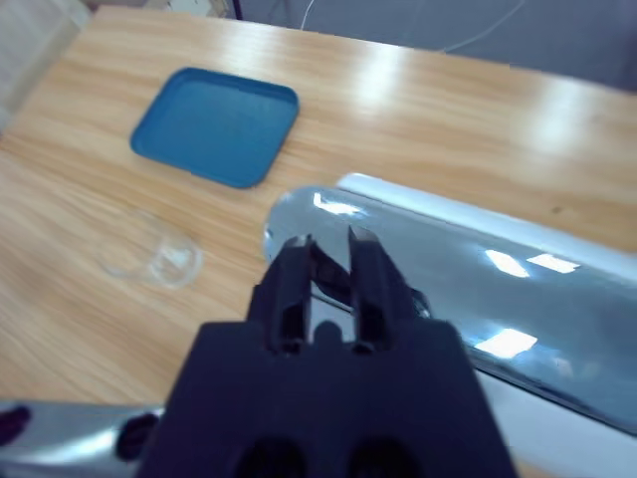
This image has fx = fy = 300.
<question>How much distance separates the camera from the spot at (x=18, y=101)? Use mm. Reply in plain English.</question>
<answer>The spot at (x=18, y=101) appears at a camera distance of 696 mm.</answer>
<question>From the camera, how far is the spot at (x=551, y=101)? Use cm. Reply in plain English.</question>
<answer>In camera coordinates, the spot at (x=551, y=101) has a depth of 36.6 cm.</answer>
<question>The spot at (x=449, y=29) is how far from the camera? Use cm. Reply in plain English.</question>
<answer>Looking through the camera, the spot at (x=449, y=29) is about 140.5 cm away.</answer>
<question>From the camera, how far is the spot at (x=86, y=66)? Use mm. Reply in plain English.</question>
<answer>The depth of the spot at (x=86, y=66) is 539 mm.</answer>
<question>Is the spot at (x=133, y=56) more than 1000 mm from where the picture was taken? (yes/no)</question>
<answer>No.</answer>
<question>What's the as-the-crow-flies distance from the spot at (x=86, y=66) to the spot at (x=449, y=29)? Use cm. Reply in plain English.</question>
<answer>The real-world distance between the spot at (x=86, y=66) and the spot at (x=449, y=29) is approximately 153.7 cm.</answer>
